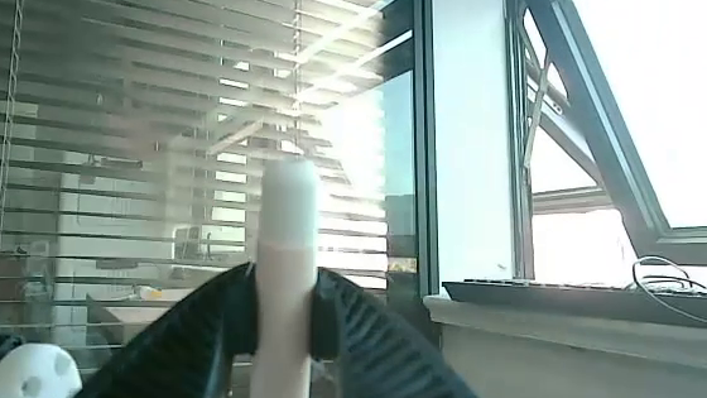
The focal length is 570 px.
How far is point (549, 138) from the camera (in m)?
0.82
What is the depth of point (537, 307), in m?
0.57
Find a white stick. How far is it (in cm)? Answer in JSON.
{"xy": [285, 286], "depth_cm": 12.3}
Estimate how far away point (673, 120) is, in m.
0.68
